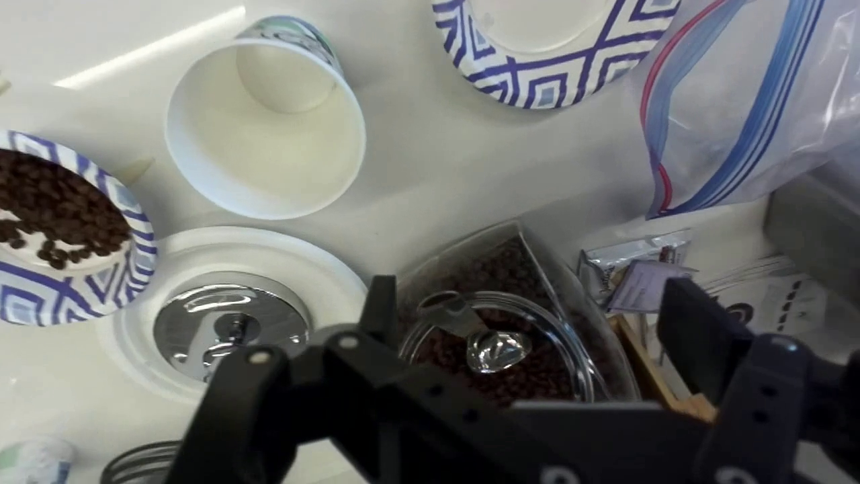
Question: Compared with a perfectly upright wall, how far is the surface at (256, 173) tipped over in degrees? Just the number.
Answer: 5

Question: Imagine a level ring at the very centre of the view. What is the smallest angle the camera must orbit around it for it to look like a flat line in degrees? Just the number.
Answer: 52

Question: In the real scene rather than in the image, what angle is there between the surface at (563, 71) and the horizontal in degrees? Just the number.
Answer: 62

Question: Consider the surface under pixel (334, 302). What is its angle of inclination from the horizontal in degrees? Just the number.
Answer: 16

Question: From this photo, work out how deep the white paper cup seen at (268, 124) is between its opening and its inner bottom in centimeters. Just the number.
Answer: 11

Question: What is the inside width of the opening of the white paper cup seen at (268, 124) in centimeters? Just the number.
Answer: 8

